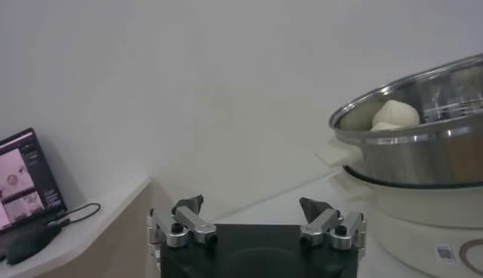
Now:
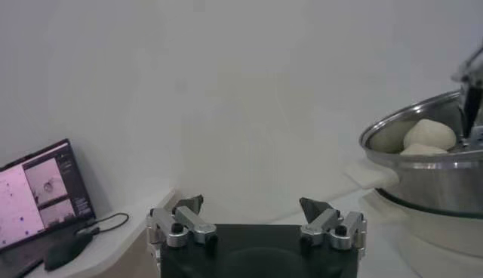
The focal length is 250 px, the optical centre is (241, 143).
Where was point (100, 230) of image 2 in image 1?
[70, 221]
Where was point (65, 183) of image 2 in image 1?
[31, 175]
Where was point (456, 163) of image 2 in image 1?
[415, 136]
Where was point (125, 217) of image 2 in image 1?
[97, 207]
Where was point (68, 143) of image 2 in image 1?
[33, 133]
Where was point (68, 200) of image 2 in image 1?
[35, 193]
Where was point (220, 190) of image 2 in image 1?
[197, 177]
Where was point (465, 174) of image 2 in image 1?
[423, 146]
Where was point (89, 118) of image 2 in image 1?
[55, 105]
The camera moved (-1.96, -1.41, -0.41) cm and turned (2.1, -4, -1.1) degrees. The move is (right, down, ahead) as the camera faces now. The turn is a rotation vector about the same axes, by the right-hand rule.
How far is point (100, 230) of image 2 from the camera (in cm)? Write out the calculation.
In image 1: (70, 221)
Lens distortion: small
Without the rotation = (70, 221) rotated by (-2.1, 4, 1.1) degrees = (91, 224)
Parallax in x = 91 - 100 = -9 px, too small to triangulate
Estimated depth ≈ 61.0 cm
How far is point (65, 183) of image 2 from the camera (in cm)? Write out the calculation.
In image 1: (31, 175)
Lens distortion: small
Without the rotation = (31, 175) rotated by (-2.1, 4, 1.1) degrees = (58, 179)
Parallax in x = 58 - 65 = -7 px, too small to triangulate
Estimated depth ≈ 77.0 cm
